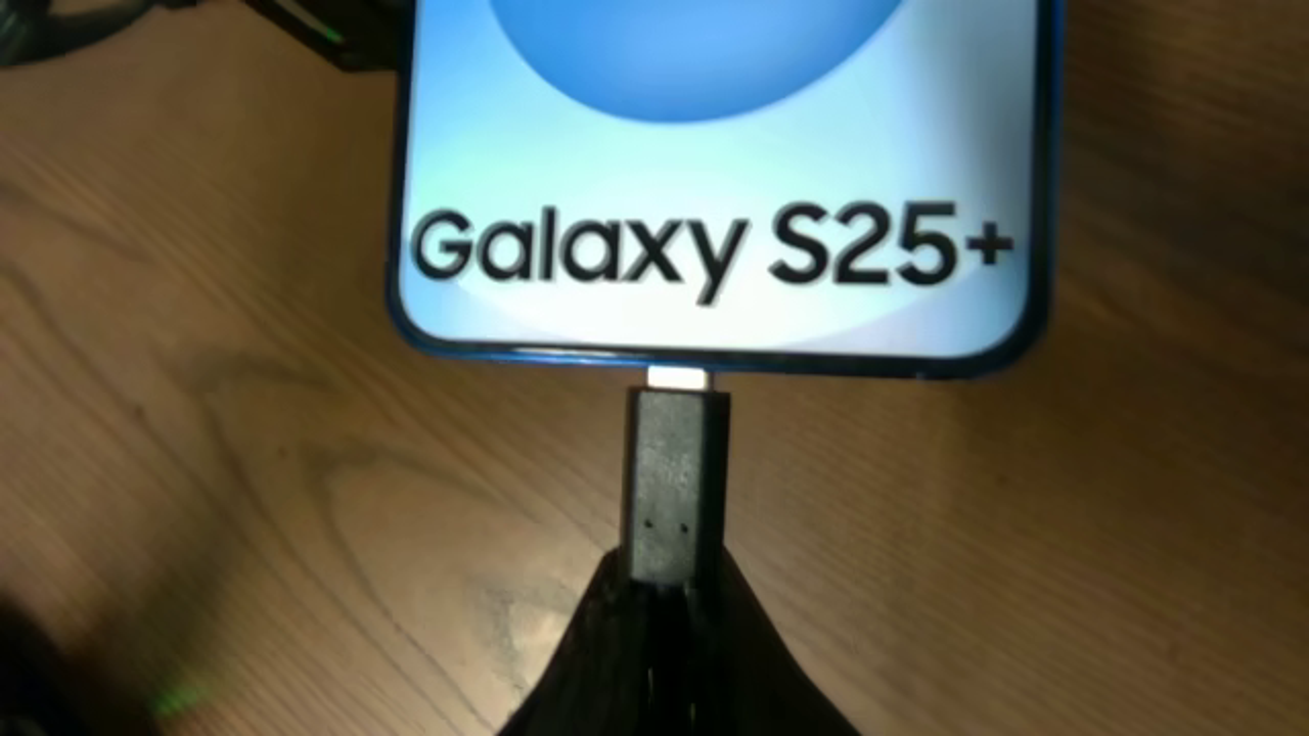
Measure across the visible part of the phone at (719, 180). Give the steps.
Actual size ≈ 7.2 cm
Edge pixels: (396, 171), (1052, 190)
Apparent size = √((1052 − 396)² + (190 − 171)²) = 656 px
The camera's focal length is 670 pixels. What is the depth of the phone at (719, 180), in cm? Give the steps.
Distance from the camera = focal length × actual size / apparent size = 670 × 7.2 / 656 = 7.4 cm
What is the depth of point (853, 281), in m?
0.068
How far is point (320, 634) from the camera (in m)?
0.302
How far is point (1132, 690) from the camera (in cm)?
22.2
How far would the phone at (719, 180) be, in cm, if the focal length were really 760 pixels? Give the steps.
Distance from the camera = focal length × actual size / apparent size = 760 × 7.2 / 656 = 8.3 cm
